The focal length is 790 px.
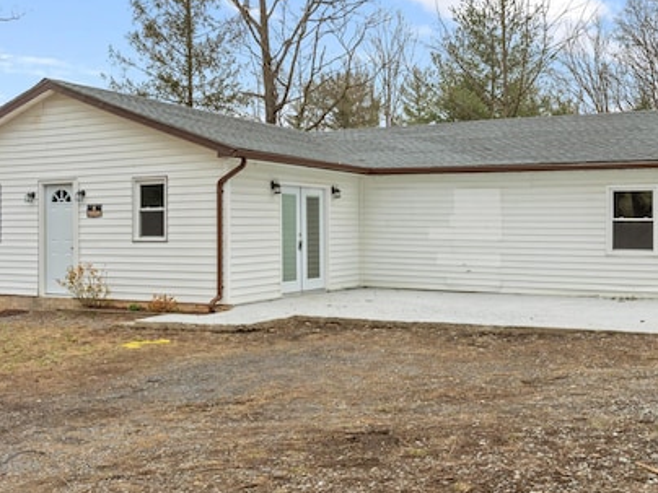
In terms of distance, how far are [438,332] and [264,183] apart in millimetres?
4511

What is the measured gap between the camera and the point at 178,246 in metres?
12.8

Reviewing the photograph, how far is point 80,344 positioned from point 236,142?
14.6 ft

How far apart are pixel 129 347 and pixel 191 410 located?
3.80 metres

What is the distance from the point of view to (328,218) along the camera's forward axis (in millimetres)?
14849

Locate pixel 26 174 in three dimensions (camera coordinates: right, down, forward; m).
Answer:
(-5.40, -1.28, 14.18)

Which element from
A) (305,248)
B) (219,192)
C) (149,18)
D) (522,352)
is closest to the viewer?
(522,352)

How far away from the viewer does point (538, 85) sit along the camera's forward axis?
2693cm

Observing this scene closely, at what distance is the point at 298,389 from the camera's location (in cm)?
699

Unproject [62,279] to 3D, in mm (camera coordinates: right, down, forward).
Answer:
(-4708, 579, 13945)

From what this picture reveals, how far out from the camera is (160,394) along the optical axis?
7.06 m

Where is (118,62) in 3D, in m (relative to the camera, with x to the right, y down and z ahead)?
(-6.98, -6.08, 26.43)

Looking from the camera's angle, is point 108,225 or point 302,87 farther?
point 302,87

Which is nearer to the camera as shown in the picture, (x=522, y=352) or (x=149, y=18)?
(x=522, y=352)

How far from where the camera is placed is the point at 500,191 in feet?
48.4

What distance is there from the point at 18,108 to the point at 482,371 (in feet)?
32.8

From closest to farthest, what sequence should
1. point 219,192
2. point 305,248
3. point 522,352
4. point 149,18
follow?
point 522,352
point 219,192
point 305,248
point 149,18

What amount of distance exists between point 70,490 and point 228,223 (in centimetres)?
823

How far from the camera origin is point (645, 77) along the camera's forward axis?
28413 millimetres

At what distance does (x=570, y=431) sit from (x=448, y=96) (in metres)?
22.4

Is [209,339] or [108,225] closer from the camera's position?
[209,339]

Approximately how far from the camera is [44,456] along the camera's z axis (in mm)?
5067

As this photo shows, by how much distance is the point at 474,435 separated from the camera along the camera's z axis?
5.01 m
